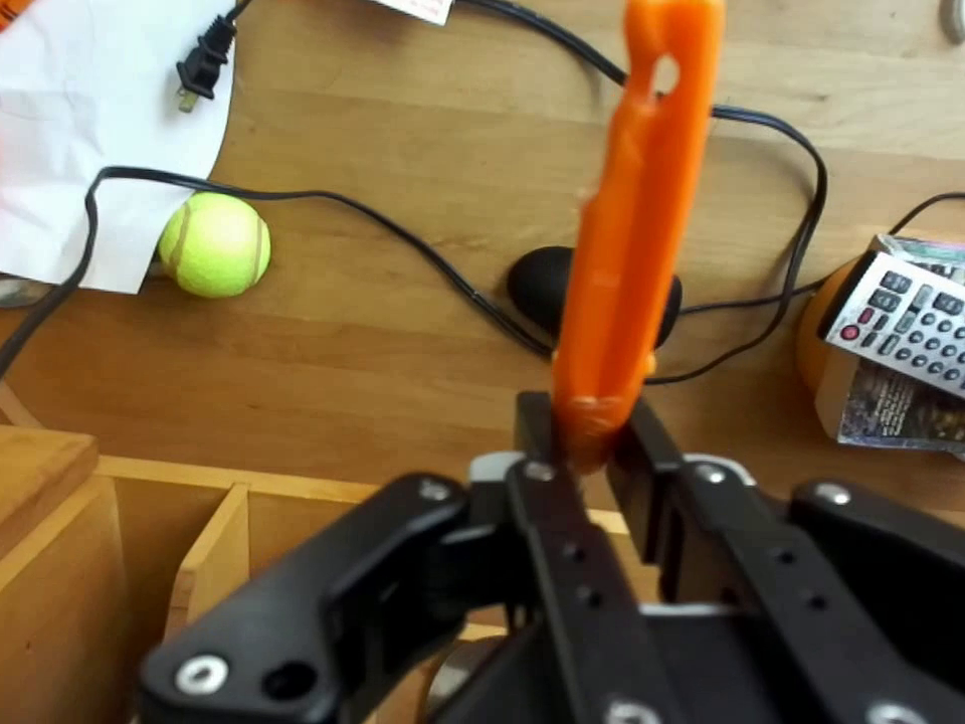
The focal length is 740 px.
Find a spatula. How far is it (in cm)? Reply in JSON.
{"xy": [635, 221], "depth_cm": 12.4}
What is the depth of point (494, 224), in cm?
46.3
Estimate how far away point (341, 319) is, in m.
0.495
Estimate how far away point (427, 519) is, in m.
0.112
